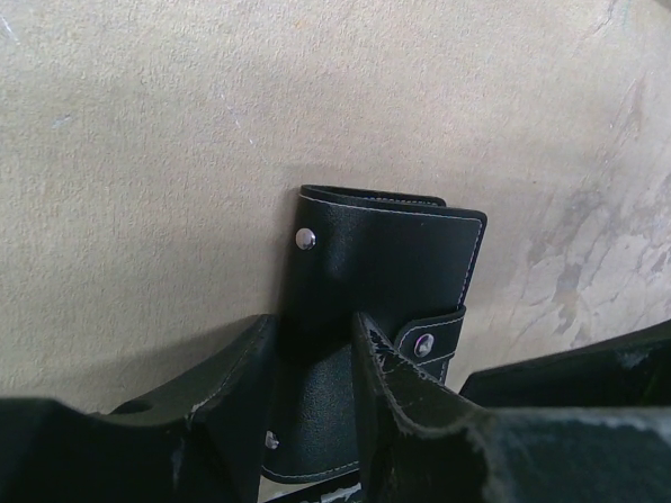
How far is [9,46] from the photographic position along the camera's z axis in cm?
9.5

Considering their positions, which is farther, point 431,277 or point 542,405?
point 431,277

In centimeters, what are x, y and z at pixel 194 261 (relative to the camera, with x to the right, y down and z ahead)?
(-4.2, 0.3, 13.2)

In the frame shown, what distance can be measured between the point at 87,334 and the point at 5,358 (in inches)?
0.75

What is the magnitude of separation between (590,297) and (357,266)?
0.21 m

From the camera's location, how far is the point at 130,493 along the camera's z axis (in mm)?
49

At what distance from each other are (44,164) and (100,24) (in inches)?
1.42

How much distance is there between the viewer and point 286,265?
14.5 centimetres

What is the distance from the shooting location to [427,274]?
162 millimetres

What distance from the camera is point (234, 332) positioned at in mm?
146

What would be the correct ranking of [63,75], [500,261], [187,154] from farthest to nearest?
[500,261]
[187,154]
[63,75]

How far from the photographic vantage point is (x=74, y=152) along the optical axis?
0.11m

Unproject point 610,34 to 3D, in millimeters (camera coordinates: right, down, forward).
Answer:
(137, -108, 214)

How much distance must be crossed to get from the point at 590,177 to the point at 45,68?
251 millimetres

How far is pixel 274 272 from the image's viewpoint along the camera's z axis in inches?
5.81

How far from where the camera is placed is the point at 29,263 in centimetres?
10.9

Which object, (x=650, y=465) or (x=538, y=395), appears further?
(x=538, y=395)

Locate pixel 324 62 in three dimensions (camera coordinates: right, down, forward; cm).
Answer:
(-0.3, -5.9, 13.6)

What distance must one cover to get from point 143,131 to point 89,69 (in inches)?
0.71

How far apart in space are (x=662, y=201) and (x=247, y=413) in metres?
0.33

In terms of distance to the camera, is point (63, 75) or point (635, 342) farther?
point (635, 342)

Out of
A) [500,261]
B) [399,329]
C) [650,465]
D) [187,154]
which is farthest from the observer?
[500,261]

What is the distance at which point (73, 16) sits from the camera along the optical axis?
10.0cm
